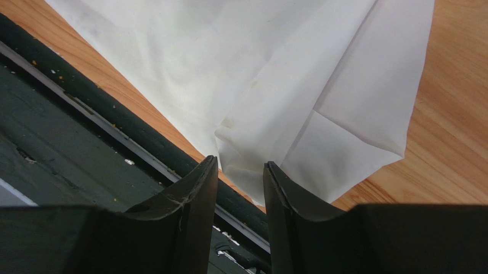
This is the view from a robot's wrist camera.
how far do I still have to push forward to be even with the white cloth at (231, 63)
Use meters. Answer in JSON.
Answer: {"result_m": 0.042}
